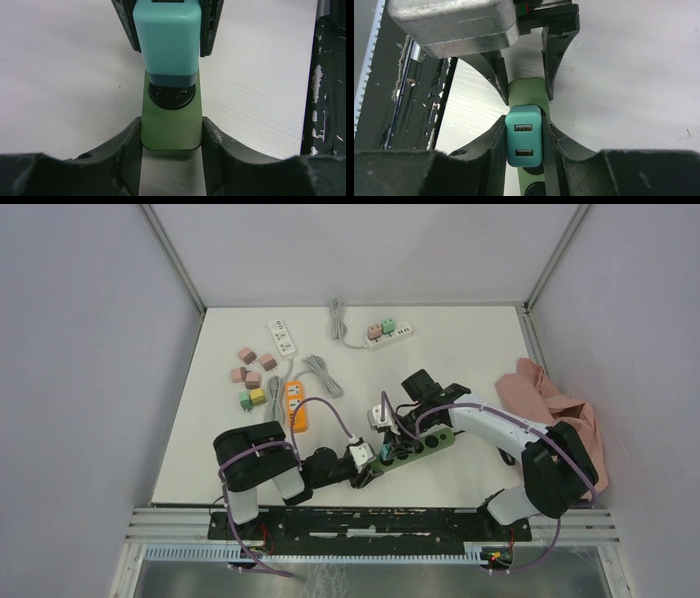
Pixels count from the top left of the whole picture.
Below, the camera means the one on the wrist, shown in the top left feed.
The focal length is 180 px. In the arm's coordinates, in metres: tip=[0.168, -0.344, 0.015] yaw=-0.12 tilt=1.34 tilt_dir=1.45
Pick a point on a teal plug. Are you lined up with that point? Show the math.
Teal plug: pixel (167, 36)
Where the gripper would land if it went straight down: (173, 120)
Offset right in the picture ≈ 0.001 m
Offset up in the picture ≈ 0.002 m
Picture right, in the arm's axes = (cos(yaw), sin(yaw)) = (cos(-0.12), sin(-0.12)) = (0.993, -0.120)
Picture up, in the arm's axes = (-sin(yaw), cos(yaw)) = (0.120, 0.993)
Move = offset right · picture right + offset up · picture up = 0.001 · (0.993, -0.120) + 0.002 · (0.120, 0.993) = (0.001, 0.002) m
Goal = tip + move = (0.168, -0.344) + (0.001, 0.002) = (0.169, -0.342) m
Distance to move = √(0.001² + 0.002²) = 0.002 m
Lined up (within 0.02 m)? 0.002 < 0.02, so yes
